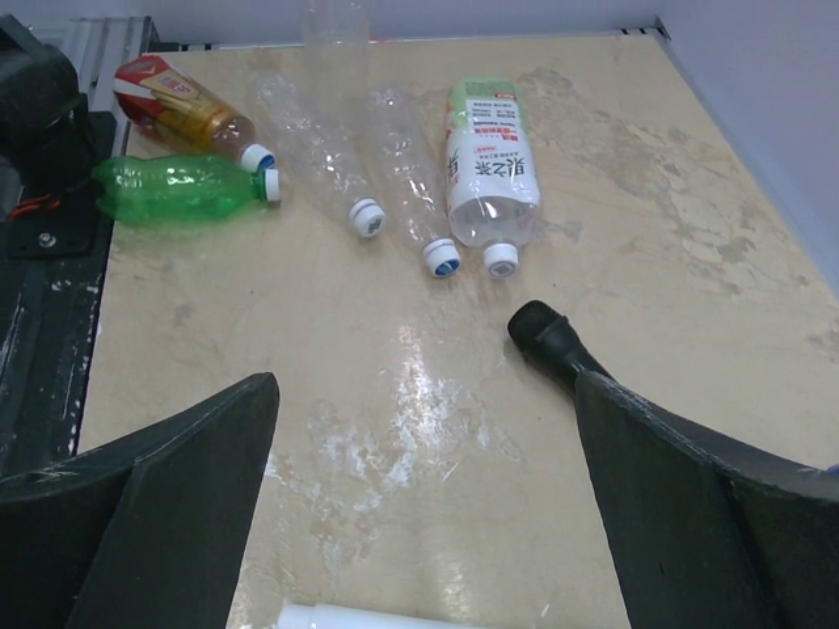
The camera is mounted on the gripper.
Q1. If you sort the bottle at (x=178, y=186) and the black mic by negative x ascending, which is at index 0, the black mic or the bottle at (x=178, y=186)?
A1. the black mic

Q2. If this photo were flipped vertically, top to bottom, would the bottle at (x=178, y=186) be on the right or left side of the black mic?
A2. left

